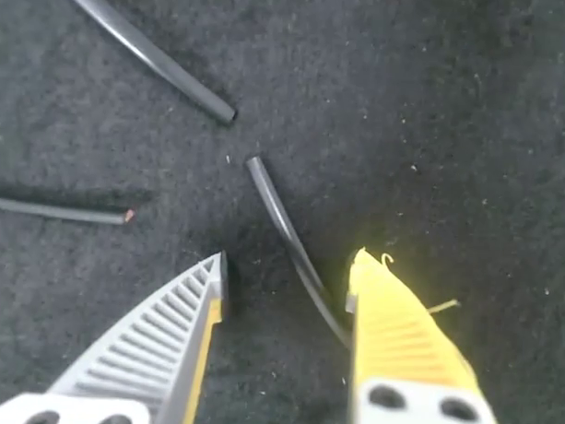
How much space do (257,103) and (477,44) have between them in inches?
2.57

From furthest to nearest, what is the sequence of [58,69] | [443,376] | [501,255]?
1. [501,255]
2. [58,69]
3. [443,376]

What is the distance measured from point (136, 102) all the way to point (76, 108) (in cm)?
1.6

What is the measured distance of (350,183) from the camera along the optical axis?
12.6 centimetres

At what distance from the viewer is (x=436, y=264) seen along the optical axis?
133mm

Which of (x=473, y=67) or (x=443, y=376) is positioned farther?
(x=473, y=67)

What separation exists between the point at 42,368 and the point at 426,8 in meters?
0.15

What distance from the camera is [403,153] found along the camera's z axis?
12.5cm

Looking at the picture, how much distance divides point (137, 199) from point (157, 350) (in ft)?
0.16

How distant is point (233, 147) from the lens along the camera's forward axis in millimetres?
120

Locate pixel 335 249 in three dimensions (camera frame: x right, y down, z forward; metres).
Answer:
(0.016, 0.011, 0.129)

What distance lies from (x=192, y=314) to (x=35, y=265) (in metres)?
0.06

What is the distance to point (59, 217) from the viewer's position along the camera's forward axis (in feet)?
0.39

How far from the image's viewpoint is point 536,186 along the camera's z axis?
131 mm

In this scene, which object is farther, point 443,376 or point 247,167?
point 247,167

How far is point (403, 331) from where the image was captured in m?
0.09

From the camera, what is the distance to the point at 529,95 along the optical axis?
12.6cm

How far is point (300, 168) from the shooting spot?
4.85 inches

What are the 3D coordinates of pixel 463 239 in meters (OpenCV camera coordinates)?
(0.056, 0.008, 0.132)

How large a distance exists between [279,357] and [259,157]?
64mm

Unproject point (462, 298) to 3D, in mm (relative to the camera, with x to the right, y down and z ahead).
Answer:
(57, 27, 136)

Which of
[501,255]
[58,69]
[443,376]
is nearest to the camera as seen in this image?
[443,376]
